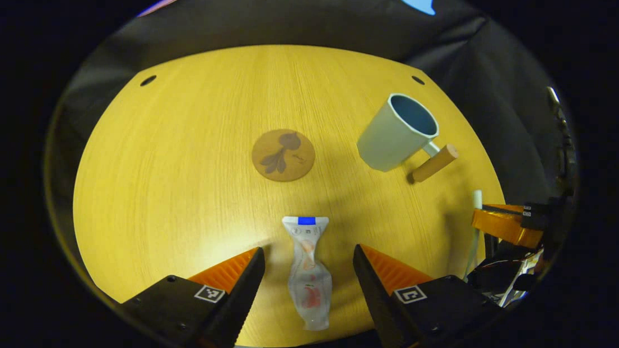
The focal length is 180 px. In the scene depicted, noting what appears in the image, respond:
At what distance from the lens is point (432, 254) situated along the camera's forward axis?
0.197 m

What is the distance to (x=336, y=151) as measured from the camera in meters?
0.256

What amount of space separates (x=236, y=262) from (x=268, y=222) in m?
0.083

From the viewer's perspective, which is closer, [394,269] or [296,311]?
[394,269]

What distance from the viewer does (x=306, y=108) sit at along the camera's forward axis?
291 millimetres

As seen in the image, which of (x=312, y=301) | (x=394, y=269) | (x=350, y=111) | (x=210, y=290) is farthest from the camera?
(x=350, y=111)

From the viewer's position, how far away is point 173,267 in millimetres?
140

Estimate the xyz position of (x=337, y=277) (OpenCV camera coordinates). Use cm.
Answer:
(3.2, 13.4, 17.2)

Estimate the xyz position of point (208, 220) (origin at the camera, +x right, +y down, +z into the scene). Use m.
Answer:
(-0.118, 0.061, 0.178)

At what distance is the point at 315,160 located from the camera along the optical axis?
9.61 inches

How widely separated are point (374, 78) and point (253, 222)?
18.49 inches

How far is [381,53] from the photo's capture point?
19.32 inches

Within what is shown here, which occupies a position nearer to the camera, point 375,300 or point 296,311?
point 375,300

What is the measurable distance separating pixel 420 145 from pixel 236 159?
22.8 centimetres

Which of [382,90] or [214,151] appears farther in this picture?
[382,90]

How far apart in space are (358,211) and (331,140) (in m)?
0.125

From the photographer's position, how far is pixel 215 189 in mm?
197

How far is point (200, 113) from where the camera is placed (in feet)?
0.804

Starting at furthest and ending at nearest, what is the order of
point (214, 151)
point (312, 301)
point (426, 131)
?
point (214, 151)
point (426, 131)
point (312, 301)

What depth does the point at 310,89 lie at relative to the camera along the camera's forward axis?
0.321 meters

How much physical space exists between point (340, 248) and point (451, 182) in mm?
266

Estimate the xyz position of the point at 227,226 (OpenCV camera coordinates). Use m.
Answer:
(-0.093, 0.067, 0.180)

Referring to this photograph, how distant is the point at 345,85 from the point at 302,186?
29.0cm
